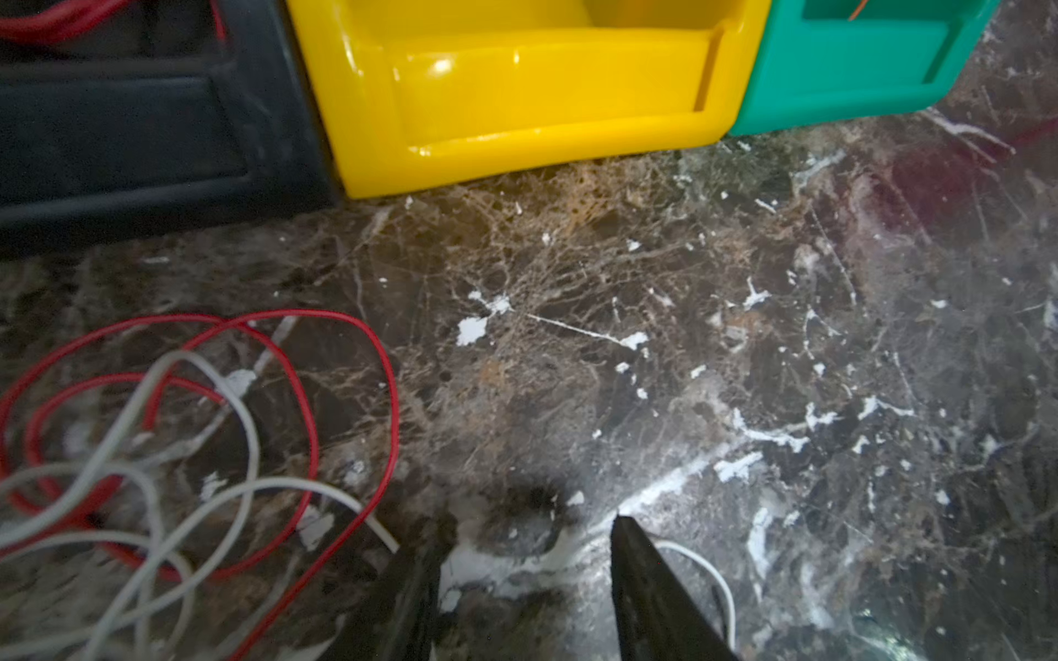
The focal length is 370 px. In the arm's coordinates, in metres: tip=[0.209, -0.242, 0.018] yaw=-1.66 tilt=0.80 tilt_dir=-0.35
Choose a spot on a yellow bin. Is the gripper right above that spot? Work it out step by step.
Yellow bin: at (457, 90)
Going straight down, the gripper lands at: (515, 531)
Offset right in the picture ≈ -0.023 m
Offset up in the picture ≈ 0.094 m
Picture right, in the arm's axes = (cos(yaw), sin(yaw)) = (cos(-1.66), sin(-1.66)) = (-0.089, -0.996)
Picture up, in the arm's axes = (-sin(yaw), cos(yaw)) = (0.996, -0.089)
Move = offset right × picture right + offset up × picture up = -0.023 × (-0.089, -0.996) + 0.094 × (0.996, -0.089) = (0.096, 0.015) m
Target = tip + move = (0.209, -0.242) + (0.096, 0.015) = (0.305, -0.227) m
Distance to move = √(0.096² + 0.015²) = 0.097 m
Lined up (within 0.02 m)? 0.097 ≥ 0.02, so no
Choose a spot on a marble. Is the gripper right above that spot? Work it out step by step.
Marble: at (736, 340)
Going straight down, the gripper lands at: (515, 531)
Offset right in the picture ≈ 0.084 m
Offset up in the picture ≈ 0.057 m
Picture right, in the arm's axes = (cos(yaw), sin(yaw)) = (cos(-1.66), sin(-1.66)) = (-0.089, -0.996)
Picture up, in the arm's axes = (-sin(yaw), cos(yaw)) = (0.996, -0.089)
Move = offset right × picture right + offset up × picture up = 0.084 × (-0.089, -0.996) + 0.057 × (0.996, -0.089) = (0.049, -0.089) m
Target = tip + move = (0.209, -0.242) + (0.049, -0.089) = (0.258, -0.331) m
Distance to move = √(0.049² + (-0.089)²) = 0.102 m
Lined up (within 0.02 m)? 0.102 ≥ 0.02, so no
